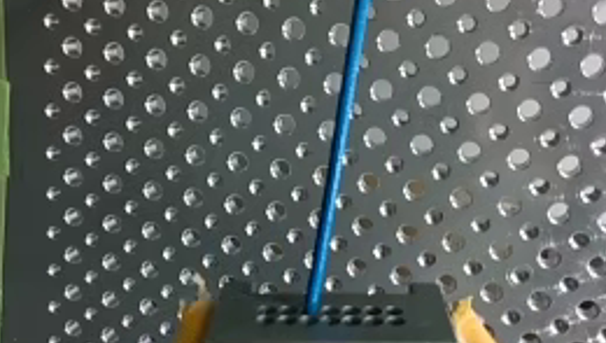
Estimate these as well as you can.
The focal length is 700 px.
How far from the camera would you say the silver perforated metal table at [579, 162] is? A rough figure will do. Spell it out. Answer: Twenty-eight centimetres.
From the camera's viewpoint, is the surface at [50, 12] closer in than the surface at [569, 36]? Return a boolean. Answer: False
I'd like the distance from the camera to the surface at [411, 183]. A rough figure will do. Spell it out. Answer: Thirty centimetres.
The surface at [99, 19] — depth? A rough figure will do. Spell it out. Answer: Thirty-two centimetres.
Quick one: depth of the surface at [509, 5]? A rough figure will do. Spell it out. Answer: Twenty-eight centimetres.
